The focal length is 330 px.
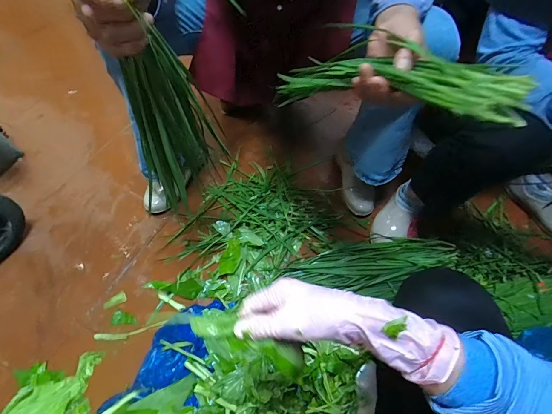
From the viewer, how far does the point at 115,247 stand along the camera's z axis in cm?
77.4

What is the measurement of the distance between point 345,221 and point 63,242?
0.69m

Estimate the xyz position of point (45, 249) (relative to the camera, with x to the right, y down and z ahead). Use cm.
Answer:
(-53.1, 9.8, 75.4)

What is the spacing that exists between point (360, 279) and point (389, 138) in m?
0.32

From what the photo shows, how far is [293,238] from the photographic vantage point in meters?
0.81

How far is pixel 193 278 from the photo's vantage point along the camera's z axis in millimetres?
725

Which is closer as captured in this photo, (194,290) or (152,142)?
(152,142)

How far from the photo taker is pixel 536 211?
2.654 ft

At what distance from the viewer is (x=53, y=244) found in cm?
75.9

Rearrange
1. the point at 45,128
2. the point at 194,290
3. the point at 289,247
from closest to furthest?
the point at 194,290 → the point at 289,247 → the point at 45,128

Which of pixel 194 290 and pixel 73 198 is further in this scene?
pixel 73 198

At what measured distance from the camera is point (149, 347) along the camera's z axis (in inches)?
25.93

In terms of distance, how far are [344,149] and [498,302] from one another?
0.47 m

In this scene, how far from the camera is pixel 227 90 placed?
2.329 ft

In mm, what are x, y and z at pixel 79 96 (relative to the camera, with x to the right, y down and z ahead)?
(-583, -330, 974)

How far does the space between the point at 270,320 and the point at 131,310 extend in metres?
0.51

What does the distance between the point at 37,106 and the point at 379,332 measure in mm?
1053

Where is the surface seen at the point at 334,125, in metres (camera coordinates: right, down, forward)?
(0.181, -0.256, 1.022)

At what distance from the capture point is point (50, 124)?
93.1cm

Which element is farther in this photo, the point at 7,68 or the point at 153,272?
the point at 7,68

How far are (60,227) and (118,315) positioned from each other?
26.8 cm

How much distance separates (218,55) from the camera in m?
0.67

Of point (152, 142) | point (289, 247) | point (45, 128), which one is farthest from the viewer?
point (45, 128)
